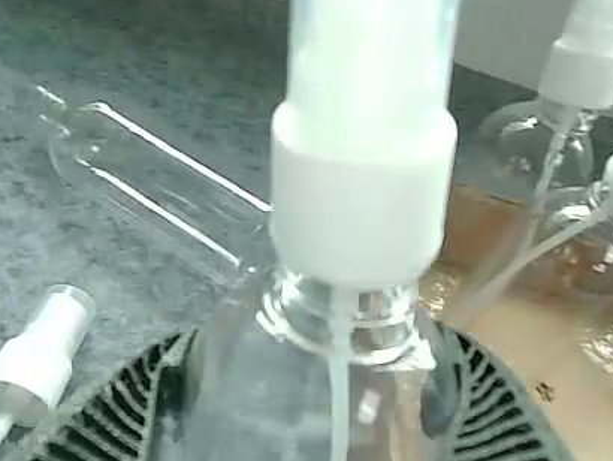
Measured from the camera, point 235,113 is thirty-four centimetres away.
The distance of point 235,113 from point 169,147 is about five centimetres.
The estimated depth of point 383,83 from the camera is seven centimetres.
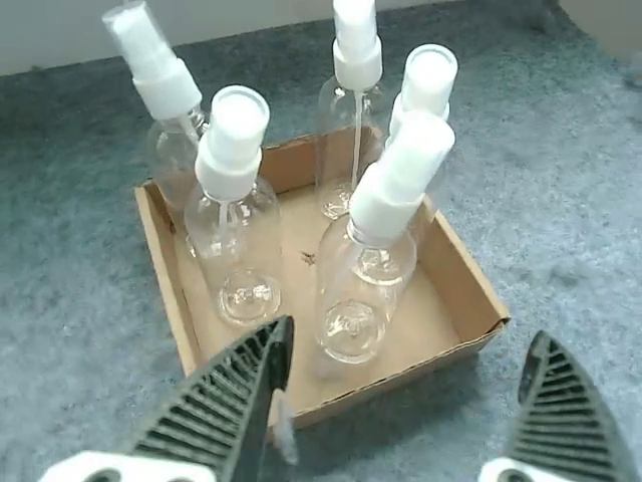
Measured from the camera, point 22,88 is thirty-six centimetres away.
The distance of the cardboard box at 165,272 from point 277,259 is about six centimetres.
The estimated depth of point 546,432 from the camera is eight centimetres.
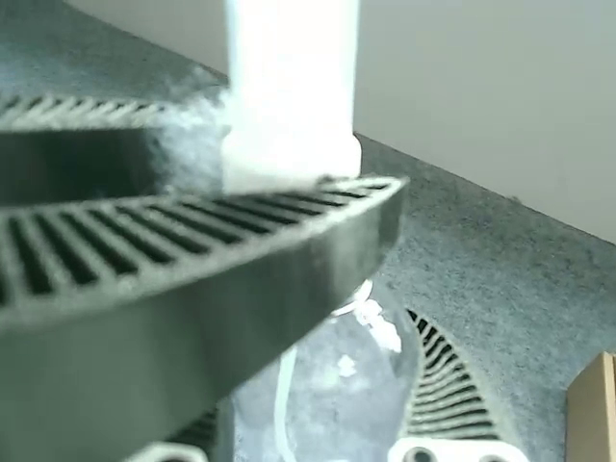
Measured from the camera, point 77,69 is forty-nine centimetres away.
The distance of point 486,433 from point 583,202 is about thirty-nine centimetres.
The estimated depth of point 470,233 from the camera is thirty-eight centimetres.
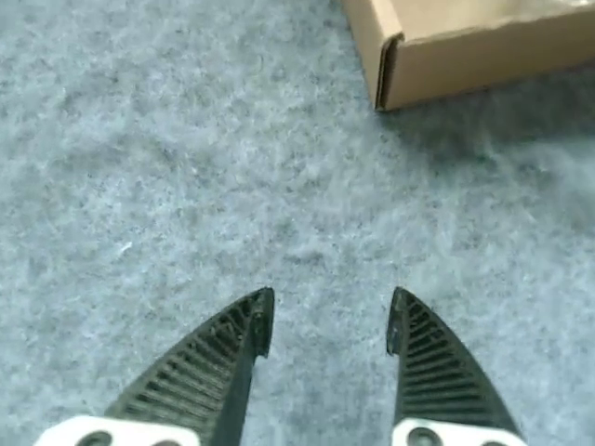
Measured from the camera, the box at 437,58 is twelve centimetres away.
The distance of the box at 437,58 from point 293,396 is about eleven centimetres.
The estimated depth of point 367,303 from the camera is fourteen centimetres.
